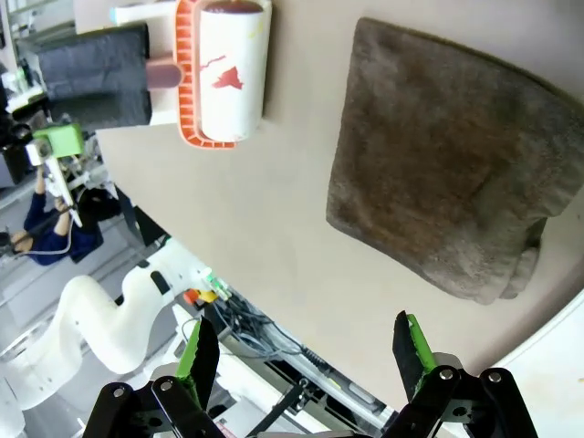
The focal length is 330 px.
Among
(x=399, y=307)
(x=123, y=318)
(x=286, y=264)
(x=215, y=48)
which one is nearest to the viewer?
(x=215, y=48)

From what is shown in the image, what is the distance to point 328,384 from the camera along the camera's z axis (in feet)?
2.78

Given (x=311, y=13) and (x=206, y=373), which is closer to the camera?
(x=206, y=373)

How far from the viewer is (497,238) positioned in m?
0.18

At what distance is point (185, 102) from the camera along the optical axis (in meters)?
0.24

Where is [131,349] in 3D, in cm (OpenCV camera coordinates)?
(-31.5, 24.3, 57.4)

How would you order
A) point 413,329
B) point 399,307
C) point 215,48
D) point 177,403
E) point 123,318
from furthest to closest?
point 123,318 → point 399,307 → point 215,48 → point 413,329 → point 177,403

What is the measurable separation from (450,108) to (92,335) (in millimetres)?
688

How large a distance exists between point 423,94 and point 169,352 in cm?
115.4

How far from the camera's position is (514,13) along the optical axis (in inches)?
4.80

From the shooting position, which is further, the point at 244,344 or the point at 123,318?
the point at 244,344

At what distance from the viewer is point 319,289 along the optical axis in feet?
1.24

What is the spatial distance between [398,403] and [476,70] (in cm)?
42.5

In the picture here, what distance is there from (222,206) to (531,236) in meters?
0.34

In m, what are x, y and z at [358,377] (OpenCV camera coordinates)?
(0.093, 0.213, 0.433)

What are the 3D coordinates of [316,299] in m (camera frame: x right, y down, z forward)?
(0.028, 0.088, 0.392)

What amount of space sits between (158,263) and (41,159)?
0.55 m

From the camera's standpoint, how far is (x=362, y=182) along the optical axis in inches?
9.58

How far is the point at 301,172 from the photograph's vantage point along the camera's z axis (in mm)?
294

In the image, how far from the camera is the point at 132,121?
0.779ft

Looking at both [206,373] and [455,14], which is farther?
[455,14]

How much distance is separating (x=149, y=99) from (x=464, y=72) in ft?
0.72

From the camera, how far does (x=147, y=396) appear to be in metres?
0.09
